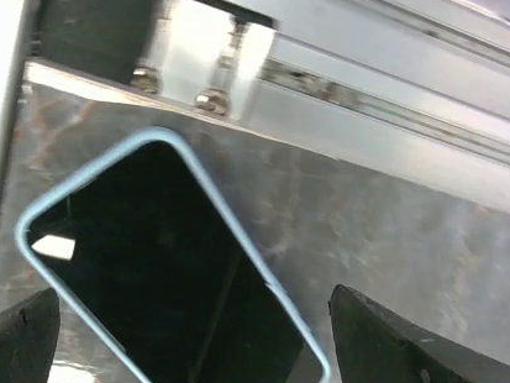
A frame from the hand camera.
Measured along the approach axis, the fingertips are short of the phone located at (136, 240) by 4 cm.
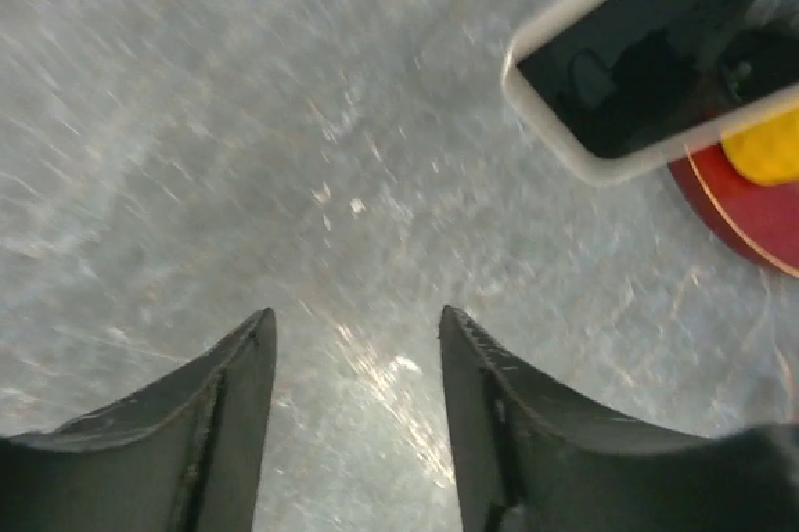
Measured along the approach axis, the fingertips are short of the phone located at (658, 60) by 9 cm.
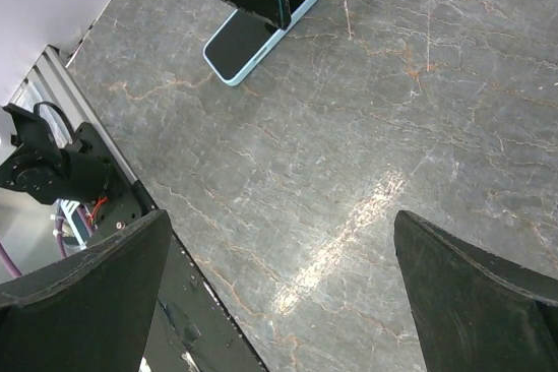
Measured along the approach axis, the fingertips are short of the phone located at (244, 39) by 33 cm.
